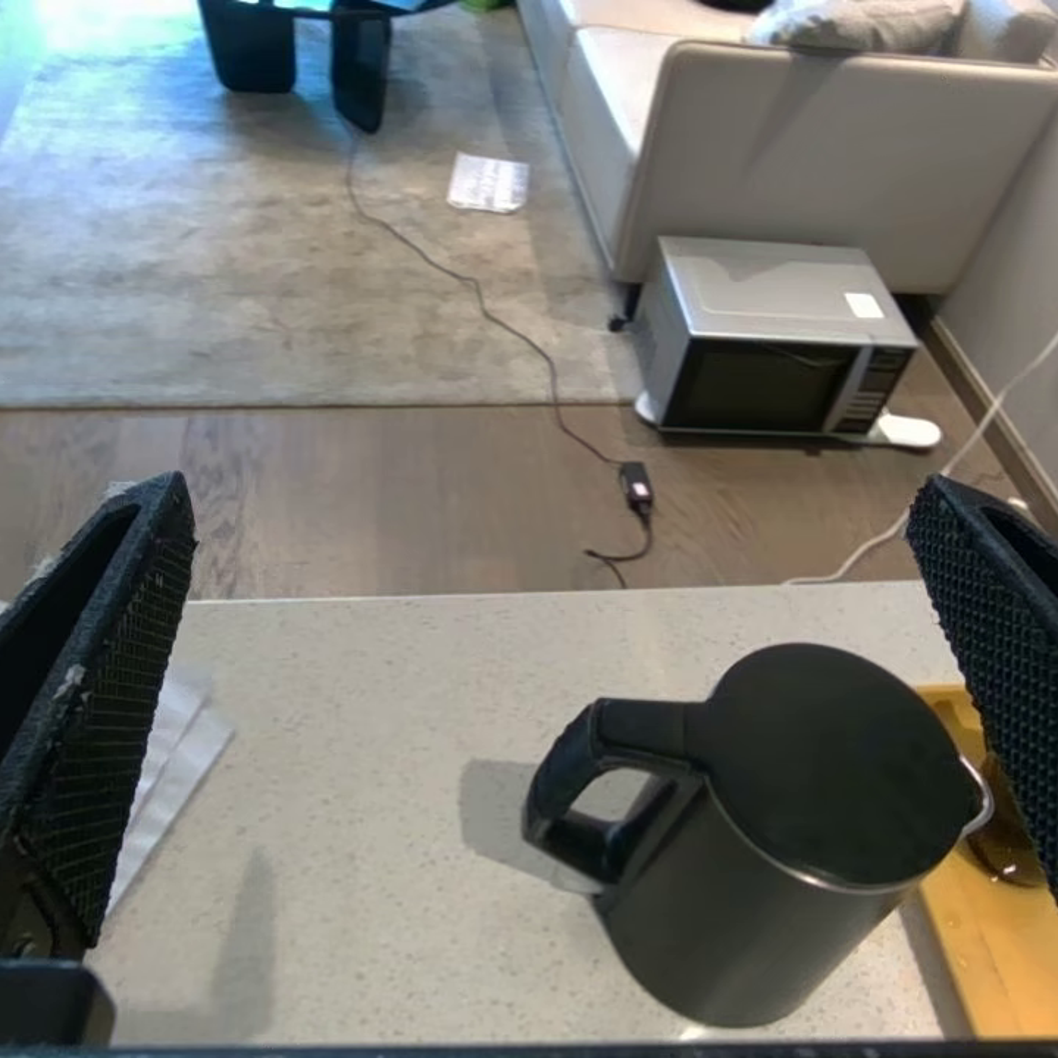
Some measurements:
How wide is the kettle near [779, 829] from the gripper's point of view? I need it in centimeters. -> about 14.3 centimeters
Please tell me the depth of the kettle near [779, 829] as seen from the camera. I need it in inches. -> about 15.4 inches
